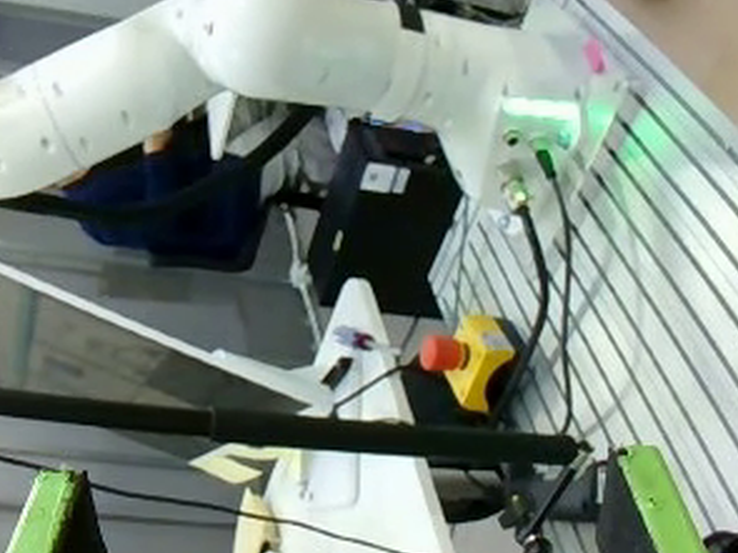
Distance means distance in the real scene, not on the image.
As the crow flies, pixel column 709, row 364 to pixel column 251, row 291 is three hundred fifty-four centimetres.
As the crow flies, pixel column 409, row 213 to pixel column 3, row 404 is one hundred ninety centimetres.
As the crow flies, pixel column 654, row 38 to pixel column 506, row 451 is thirty-one centimetres.
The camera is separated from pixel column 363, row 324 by one hundred twelve centimetres.
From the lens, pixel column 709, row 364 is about sixty-nine centimetres away.
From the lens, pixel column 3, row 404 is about fifty-four centimetres away.
